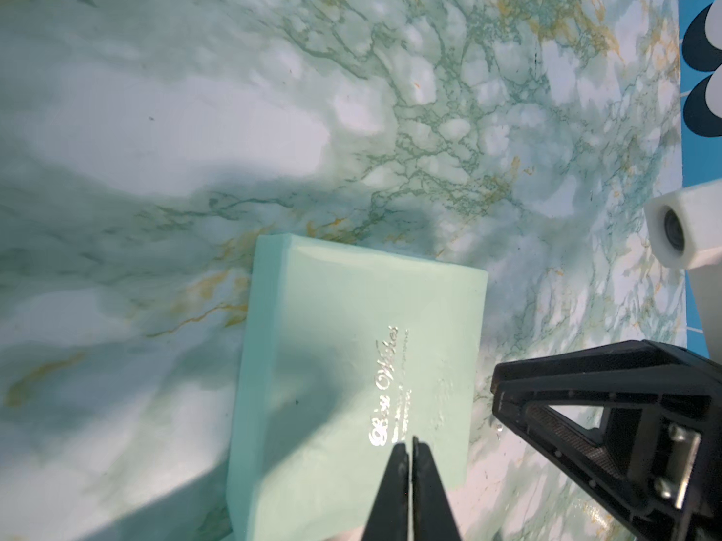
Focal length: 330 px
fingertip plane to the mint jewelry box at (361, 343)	3 cm.
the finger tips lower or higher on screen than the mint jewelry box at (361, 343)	Lower.
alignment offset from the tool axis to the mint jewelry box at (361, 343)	Left 1 cm; up 2 cm.
